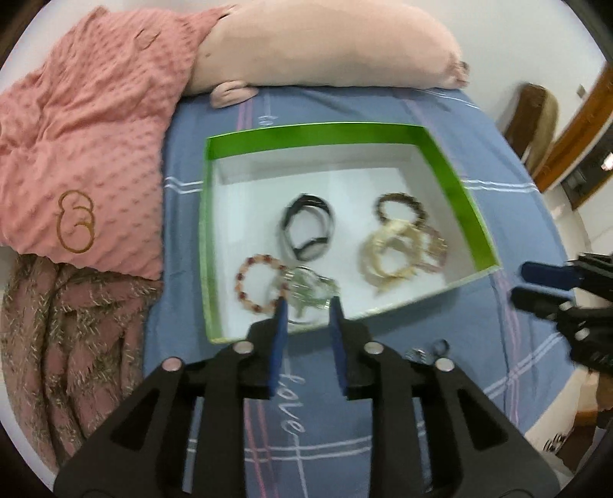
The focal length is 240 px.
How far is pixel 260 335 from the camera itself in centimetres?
8.8

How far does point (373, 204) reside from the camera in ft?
0.943

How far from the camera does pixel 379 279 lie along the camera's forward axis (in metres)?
0.248

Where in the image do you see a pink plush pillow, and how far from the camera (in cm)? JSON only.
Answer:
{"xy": [325, 50], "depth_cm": 31.0}

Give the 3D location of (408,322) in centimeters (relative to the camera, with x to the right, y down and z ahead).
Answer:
(11.1, 8.6, 23.1)

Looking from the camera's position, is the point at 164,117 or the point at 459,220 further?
the point at 164,117

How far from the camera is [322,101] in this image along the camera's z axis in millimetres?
373

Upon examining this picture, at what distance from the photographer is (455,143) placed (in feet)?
1.208

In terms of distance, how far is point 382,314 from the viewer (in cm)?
23.3

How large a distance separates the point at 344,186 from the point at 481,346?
0.918 ft

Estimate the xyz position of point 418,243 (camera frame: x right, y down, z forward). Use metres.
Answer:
(0.127, -0.001, 0.245)

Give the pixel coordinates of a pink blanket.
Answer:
(77, 153)

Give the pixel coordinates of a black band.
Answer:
(307,232)

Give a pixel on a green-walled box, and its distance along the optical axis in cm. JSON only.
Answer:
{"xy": [451, 180], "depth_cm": 23.9}

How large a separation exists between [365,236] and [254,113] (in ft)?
0.909

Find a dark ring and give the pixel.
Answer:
[440,347]

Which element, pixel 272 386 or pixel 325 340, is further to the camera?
pixel 325 340

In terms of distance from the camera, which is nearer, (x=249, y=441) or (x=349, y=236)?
(x=249, y=441)

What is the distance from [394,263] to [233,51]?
434mm

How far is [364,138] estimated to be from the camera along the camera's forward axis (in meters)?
0.271

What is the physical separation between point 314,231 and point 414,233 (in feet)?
0.374

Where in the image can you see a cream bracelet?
(390, 251)

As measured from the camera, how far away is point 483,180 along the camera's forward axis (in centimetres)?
33.6
